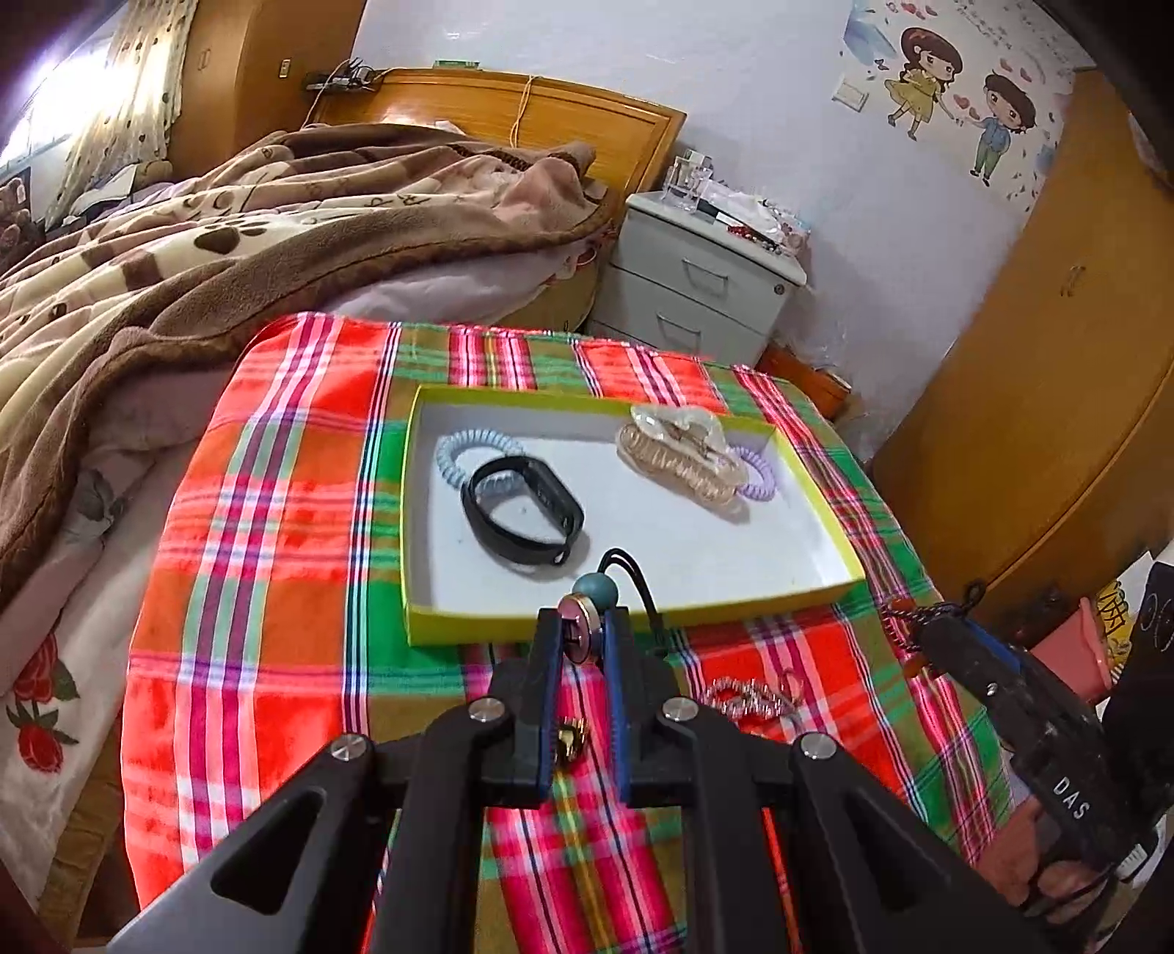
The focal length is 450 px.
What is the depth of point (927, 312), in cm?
101.1
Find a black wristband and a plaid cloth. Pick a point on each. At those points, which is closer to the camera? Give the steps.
Black wristband: at (527, 551), depth ≈ 21.7 cm
Plaid cloth: at (271, 643), depth ≈ 16.0 cm
Compare the depths: 16.0 < 21.7
Closer to the camera: plaid cloth
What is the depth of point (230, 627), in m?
0.155
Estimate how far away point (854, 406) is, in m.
1.165
